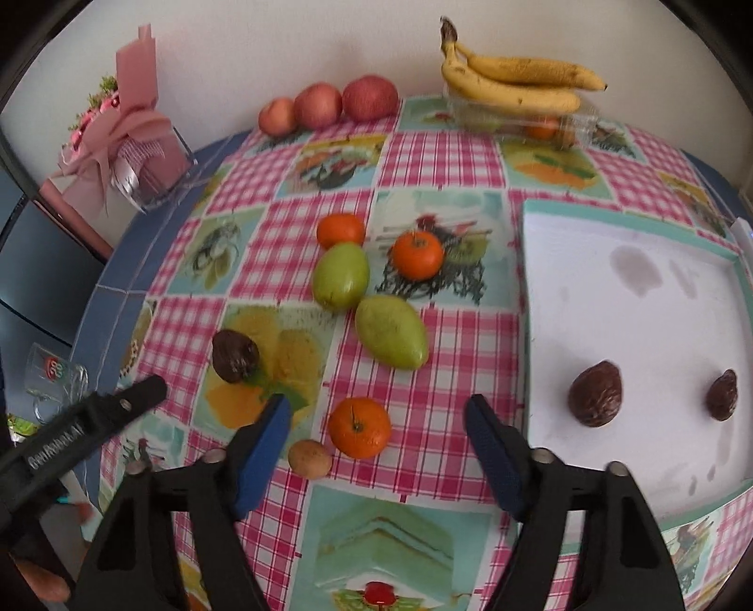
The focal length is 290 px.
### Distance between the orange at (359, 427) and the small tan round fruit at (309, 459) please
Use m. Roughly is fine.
I'd say 0.04 m.

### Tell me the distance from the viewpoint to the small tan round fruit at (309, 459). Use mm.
That's 152 mm.

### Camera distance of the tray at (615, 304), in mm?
It's about 159 mm away.

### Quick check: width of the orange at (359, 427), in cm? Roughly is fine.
Maybe 4 cm.

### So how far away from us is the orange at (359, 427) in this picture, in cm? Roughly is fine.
Somewhere near 15 cm.

